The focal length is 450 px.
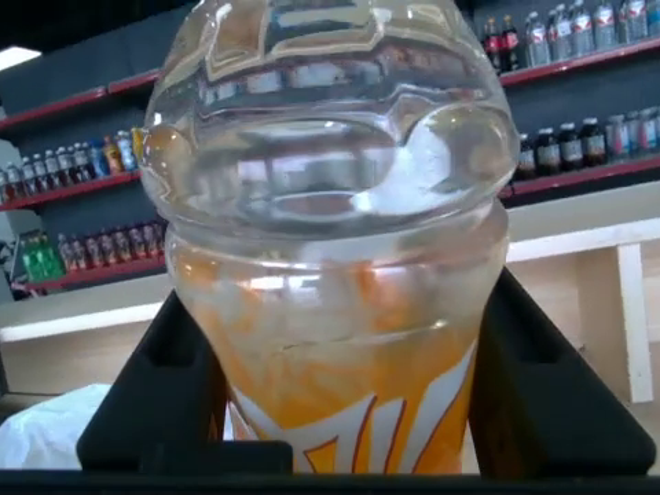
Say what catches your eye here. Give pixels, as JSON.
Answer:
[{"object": "bottle", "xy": [336, 261]}]

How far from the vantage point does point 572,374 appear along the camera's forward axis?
0.077 meters

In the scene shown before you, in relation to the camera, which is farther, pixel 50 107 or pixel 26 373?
pixel 50 107

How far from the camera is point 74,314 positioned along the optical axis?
51.9cm

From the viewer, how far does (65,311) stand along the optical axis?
1.778 ft

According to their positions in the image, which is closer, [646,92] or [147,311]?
[147,311]

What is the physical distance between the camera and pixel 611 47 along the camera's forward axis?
4.876ft

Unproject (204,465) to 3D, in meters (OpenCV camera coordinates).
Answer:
(-0.017, 0.029, 0.060)

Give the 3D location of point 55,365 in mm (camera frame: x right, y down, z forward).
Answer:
(-402, 172, 638)

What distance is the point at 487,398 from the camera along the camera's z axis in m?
0.087

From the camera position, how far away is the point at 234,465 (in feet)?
0.197

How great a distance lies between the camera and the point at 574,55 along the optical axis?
4.926ft

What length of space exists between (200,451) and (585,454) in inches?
2.08

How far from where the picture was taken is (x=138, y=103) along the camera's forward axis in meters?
1.782

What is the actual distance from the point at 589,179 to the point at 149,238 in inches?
64.50

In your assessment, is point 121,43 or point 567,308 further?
point 121,43

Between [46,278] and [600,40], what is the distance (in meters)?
2.189

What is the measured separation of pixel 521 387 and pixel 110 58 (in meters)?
2.067
